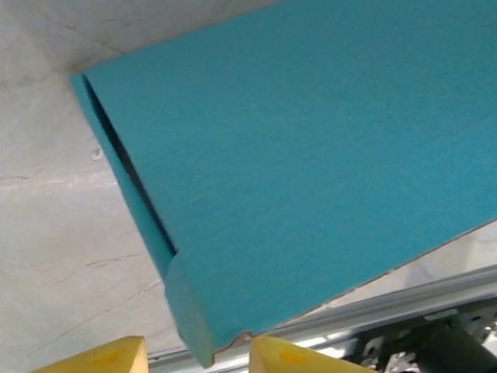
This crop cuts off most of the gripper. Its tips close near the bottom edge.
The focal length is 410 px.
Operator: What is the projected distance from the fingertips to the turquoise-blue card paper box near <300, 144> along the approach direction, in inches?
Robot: 1.7
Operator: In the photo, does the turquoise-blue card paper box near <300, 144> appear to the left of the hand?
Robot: no
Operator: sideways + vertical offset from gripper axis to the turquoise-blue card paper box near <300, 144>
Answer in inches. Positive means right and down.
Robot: (1.1, -1.4)
